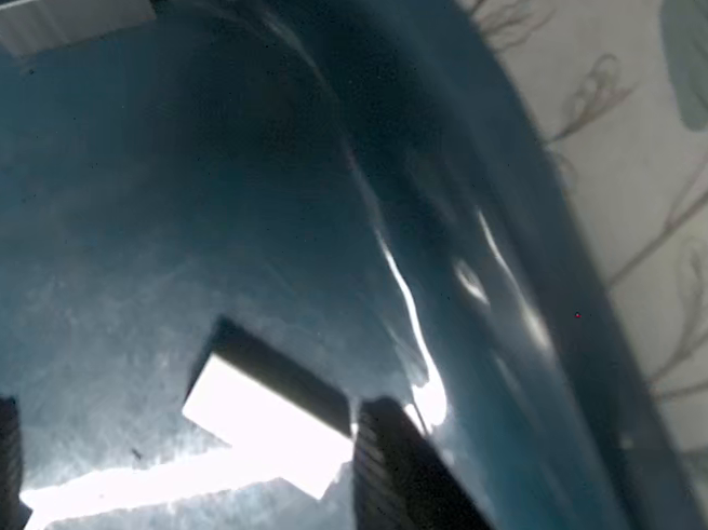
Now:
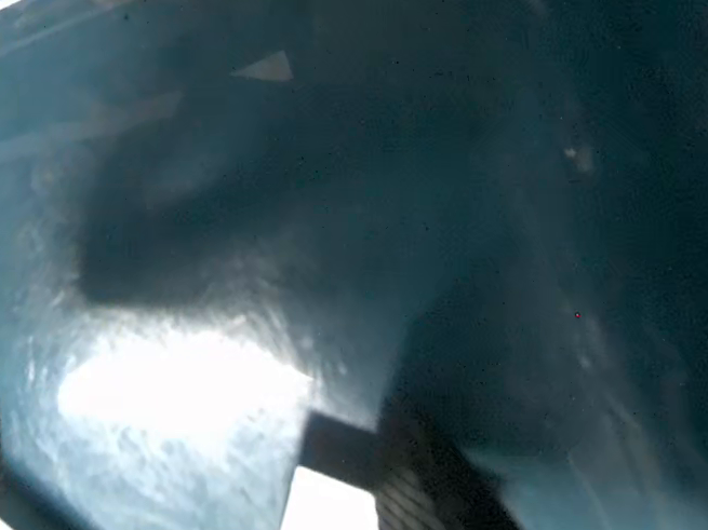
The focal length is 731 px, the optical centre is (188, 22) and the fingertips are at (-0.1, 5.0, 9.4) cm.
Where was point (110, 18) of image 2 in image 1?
[19, 71]
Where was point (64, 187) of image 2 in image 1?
out of view
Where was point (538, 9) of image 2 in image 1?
[311, 64]
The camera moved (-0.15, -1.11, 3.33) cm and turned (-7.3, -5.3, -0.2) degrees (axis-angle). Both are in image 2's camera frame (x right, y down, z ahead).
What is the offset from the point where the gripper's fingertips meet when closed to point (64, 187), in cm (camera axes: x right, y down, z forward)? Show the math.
In image 1: out of view, so can't triangulate
Estimated depth: about 10.4 cm
Right of the camera: about -1.8 cm
Down from the camera: about 2.2 cm
Offset = (right, down, depth) - fingertips = (-1.8, 2.2, 10.4) - (-0.1, 5.0, 9.4) = (-1.7, -2.8, 1.0) cm
Between the fingers? no
